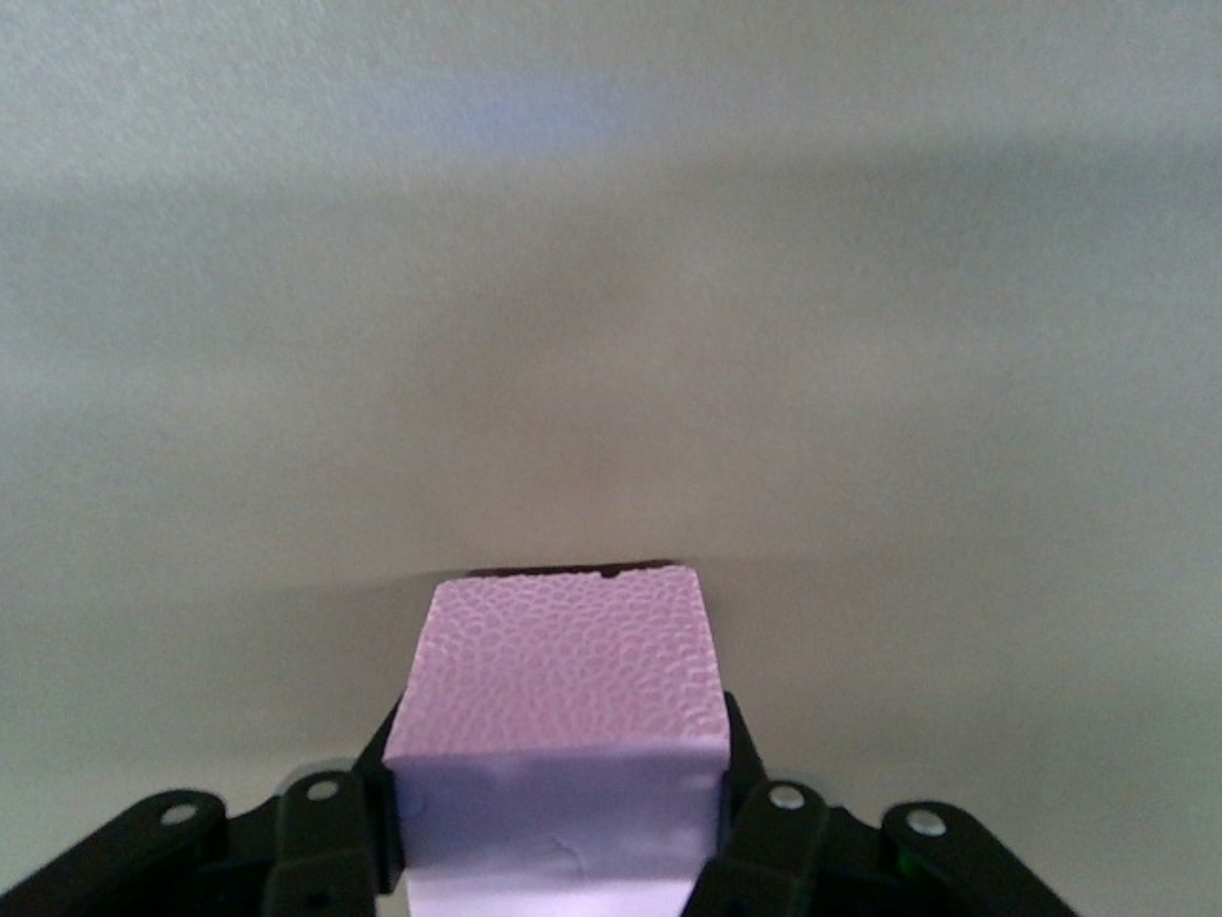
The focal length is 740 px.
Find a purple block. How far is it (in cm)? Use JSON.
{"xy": [558, 749], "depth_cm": 11.7}
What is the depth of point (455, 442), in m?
0.158
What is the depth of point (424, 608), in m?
0.177
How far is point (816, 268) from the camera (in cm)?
14.3
